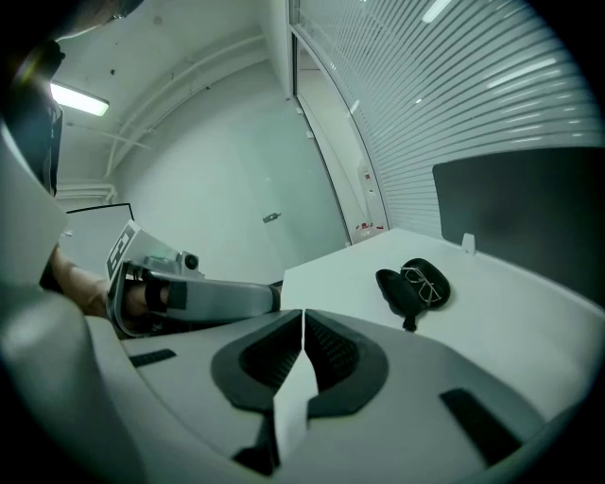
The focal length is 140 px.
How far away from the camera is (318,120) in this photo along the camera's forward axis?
1.40 metres

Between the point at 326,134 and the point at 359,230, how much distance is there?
3.960 ft

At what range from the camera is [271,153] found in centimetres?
130.2

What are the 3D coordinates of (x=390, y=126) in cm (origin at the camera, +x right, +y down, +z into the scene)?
(30.7, -40.7, 36.9)

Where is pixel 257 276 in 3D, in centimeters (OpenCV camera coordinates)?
(-54.4, 41.2, 162.7)

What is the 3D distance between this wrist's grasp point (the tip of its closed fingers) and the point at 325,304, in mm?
243

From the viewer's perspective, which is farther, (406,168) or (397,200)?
(397,200)

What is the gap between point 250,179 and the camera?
4.483 feet

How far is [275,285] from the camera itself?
65.03 inches

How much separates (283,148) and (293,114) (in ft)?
1.37

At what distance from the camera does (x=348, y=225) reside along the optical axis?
152.8 cm

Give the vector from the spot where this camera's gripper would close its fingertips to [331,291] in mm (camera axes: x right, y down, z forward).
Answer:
(82, 78, 255)

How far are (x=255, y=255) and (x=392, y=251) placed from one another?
1421mm

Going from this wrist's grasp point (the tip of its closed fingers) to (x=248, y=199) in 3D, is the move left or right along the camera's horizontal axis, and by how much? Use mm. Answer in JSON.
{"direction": "left", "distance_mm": 582}

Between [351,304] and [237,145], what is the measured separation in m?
1.76

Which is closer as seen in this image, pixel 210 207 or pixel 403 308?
pixel 403 308

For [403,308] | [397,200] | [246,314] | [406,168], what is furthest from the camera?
[397,200]

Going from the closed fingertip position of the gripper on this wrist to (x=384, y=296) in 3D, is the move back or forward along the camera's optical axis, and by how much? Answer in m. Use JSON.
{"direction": "forward", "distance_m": 0.142}

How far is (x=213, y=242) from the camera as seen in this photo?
156.8 cm

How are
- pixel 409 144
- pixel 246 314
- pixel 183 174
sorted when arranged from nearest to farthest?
1. pixel 246 314
2. pixel 409 144
3. pixel 183 174

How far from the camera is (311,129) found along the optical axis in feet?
4.08

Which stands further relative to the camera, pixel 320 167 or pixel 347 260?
pixel 320 167

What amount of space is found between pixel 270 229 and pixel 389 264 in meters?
1.26

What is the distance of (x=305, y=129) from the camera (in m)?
1.24

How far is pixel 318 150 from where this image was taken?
129.4 cm

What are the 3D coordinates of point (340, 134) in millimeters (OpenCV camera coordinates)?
(451, -1291, 1440)

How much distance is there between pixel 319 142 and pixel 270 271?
1550 millimetres
